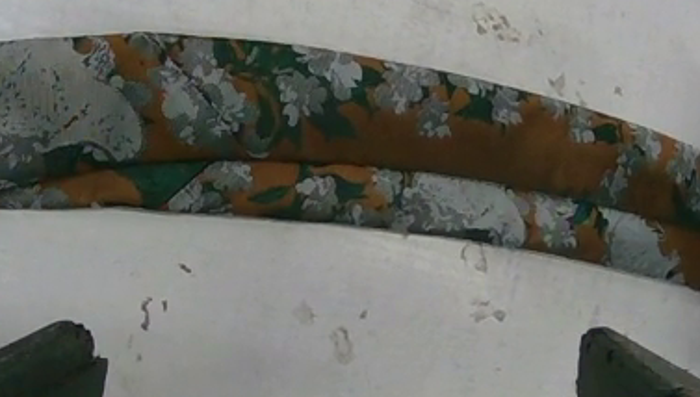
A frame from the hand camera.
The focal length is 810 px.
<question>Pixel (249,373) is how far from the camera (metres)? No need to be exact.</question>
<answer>about 0.23 m</answer>
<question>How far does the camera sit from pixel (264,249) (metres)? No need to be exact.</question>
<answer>about 0.23 m</answer>
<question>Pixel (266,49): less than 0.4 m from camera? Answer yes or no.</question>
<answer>yes</answer>
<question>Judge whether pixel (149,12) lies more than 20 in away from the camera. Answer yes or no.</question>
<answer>no</answer>
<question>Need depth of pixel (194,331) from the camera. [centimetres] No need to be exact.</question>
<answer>about 22 cm</answer>
